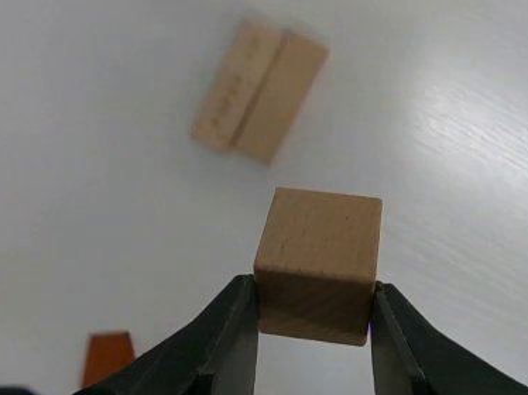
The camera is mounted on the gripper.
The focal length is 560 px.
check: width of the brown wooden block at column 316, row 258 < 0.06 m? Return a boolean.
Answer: True
